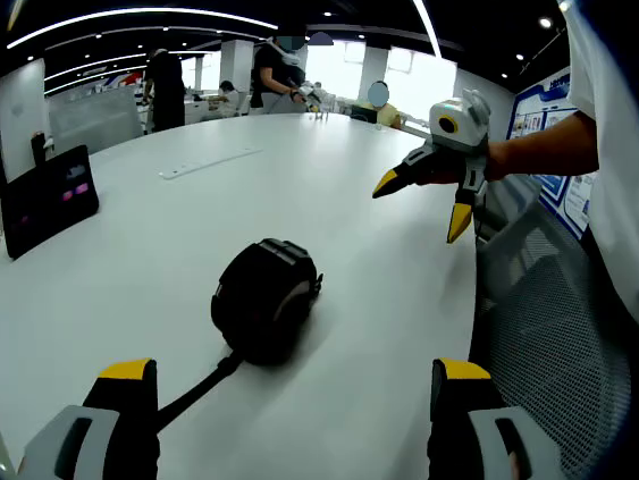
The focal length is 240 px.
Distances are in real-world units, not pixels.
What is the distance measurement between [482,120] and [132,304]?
17.99 inches

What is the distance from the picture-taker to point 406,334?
22.9 cm

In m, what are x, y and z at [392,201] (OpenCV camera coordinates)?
(0.157, -0.084, 0.499)

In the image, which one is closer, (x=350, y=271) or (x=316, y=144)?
(x=350, y=271)

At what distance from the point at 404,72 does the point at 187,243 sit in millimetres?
6249

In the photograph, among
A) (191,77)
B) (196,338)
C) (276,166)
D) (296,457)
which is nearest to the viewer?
(296,457)

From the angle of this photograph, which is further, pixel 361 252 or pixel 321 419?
pixel 361 252

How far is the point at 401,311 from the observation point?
253 millimetres

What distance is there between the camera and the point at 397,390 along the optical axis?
178mm

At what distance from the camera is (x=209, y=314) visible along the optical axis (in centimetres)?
21.0

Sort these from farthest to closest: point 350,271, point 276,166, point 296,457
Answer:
point 276,166 → point 350,271 → point 296,457

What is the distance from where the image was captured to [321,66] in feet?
16.874

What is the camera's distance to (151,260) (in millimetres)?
249

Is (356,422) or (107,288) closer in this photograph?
(356,422)

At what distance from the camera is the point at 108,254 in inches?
9.35

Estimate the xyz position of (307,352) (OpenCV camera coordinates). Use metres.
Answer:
(-0.010, 0.099, 0.197)

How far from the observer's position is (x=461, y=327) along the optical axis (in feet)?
0.791

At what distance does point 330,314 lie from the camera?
0.236 m

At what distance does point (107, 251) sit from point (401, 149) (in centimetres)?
117.7

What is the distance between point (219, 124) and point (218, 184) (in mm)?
769

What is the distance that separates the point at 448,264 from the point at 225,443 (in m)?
0.366

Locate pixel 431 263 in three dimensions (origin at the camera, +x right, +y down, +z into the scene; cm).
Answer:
(16.9, 3.4, 33.3)

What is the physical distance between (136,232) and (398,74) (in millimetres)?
6267
